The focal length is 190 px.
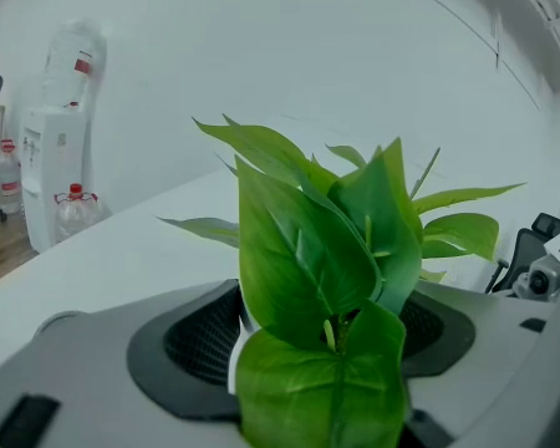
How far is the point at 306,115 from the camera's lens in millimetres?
760

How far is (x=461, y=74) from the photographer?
0.611 meters

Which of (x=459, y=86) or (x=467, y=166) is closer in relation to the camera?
(x=459, y=86)

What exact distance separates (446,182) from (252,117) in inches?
46.54

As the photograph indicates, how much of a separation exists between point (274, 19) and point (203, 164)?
0.796m

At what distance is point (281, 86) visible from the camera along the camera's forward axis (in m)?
0.712

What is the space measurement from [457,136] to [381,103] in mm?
585

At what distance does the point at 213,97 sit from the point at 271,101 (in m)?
0.276

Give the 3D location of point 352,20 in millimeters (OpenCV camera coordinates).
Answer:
(339, -1004, 560)

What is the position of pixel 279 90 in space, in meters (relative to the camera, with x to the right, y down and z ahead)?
(-0.016, -0.601, 0.719)

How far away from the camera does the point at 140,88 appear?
0.698 meters

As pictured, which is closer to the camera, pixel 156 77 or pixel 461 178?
pixel 156 77

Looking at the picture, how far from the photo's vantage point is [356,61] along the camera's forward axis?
0.651 meters

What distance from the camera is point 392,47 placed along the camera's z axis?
604mm

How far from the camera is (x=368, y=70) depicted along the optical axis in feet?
2.178

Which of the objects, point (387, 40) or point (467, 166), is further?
point (467, 166)

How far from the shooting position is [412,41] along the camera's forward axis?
1.885 feet
